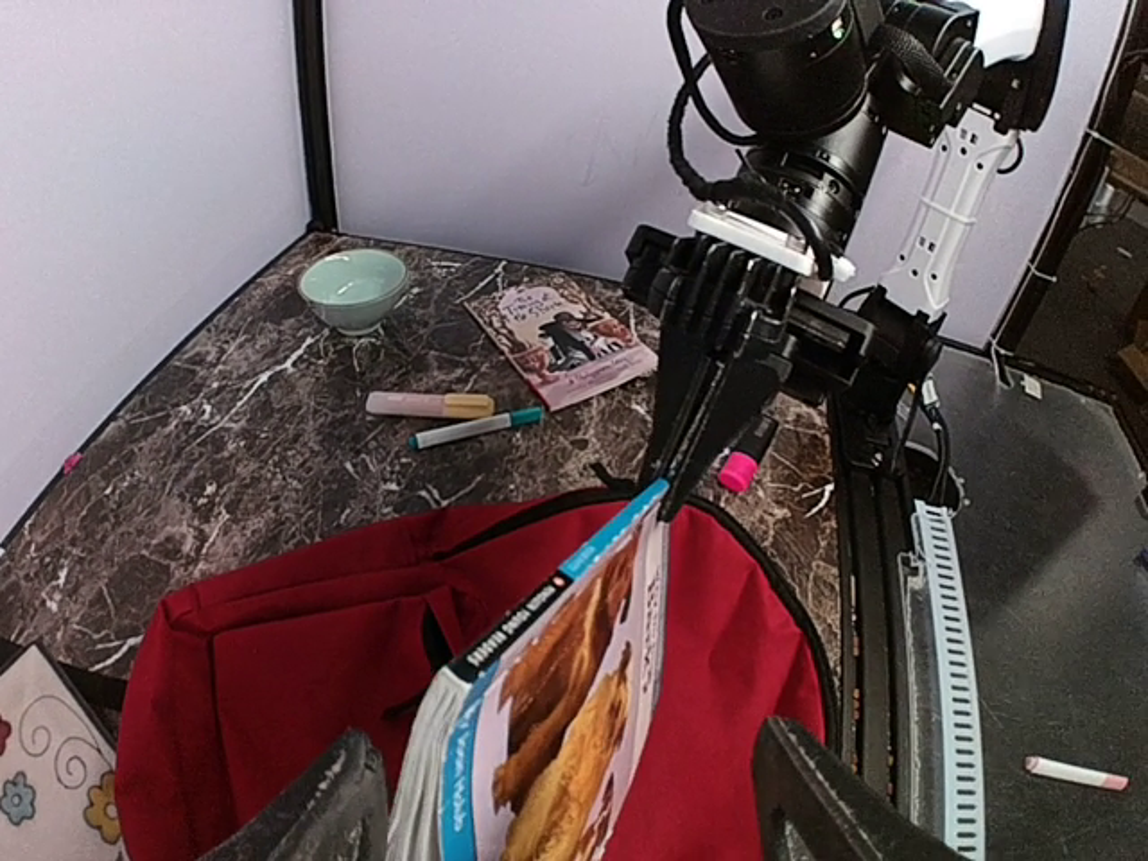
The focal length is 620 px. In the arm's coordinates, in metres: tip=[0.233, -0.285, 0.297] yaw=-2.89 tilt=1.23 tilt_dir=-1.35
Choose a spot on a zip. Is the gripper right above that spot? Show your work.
Zip: at (571, 501)
Where the gripper would land: (554, 817)
Gap right in the image: about 0.022 m
Gap up in the image: about 0.246 m
Image right, in the arm's axes = (cos(yaw), sin(yaw)) = (cos(-2.89), sin(-2.89)) = (-0.969, -0.249)
Image up, in the arm's axes = (-sin(yaw), cos(yaw)) = (0.249, -0.969)
Move = gap right * image right + gap up * image up = 0.022 * (-0.969, -0.249) + 0.246 * (0.249, -0.969) = (0.040, -0.244) m
Target = tip + move = (0.233, -0.285) + (0.040, -0.244) = (0.273, -0.529) m
Distance to move = sqrt(0.040^2 + (-0.244)^2) = 0.247 m
Lined up (within 0.02 m)? 0.247 >= 0.02, so no
